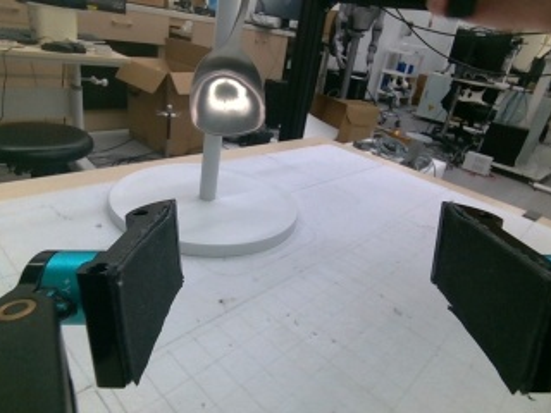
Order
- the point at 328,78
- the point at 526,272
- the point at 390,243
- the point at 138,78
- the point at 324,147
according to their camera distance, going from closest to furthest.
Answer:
the point at 526,272 < the point at 390,243 < the point at 324,147 < the point at 138,78 < the point at 328,78

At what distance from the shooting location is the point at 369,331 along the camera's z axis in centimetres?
28.9

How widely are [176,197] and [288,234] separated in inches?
5.25

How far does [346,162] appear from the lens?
0.681 m

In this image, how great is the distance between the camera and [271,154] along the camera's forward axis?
647 millimetres

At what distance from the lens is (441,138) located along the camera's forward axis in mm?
3705

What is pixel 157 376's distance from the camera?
223 millimetres

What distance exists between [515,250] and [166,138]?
2.217m

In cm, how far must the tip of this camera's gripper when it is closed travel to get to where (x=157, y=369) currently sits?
16.8

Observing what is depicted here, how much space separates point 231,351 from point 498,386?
0.187 m

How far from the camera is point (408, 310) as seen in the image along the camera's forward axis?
0.320m

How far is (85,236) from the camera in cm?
34.0

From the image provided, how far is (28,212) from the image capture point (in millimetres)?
362

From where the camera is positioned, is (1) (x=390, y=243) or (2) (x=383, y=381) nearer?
(2) (x=383, y=381)

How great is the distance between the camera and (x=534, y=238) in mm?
506

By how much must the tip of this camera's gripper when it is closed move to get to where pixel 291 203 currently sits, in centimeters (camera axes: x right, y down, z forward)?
(1.1, -1.1, 33.7)

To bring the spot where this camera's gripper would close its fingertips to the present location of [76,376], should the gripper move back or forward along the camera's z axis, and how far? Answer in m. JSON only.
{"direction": "forward", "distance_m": 0.101}

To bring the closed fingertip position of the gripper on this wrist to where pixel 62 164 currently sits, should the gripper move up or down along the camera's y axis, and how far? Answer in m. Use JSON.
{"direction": "up", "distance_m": 0.135}

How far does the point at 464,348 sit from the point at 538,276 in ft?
0.851

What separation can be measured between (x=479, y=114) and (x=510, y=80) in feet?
1.376

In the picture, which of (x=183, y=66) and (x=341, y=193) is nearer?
(x=341, y=193)

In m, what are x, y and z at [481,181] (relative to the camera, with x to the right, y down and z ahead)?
(1.671, -0.203, 3.043)

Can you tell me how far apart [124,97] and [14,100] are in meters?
0.988

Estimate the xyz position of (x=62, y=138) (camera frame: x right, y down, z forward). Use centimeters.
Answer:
(-67.0, -21.5, 116.2)

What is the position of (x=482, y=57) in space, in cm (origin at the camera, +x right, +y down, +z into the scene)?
(198.8, -142.9, 358.1)

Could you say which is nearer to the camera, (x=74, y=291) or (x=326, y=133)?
(x=74, y=291)

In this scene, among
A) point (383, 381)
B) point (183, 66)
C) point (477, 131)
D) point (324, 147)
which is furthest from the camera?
point (477, 131)
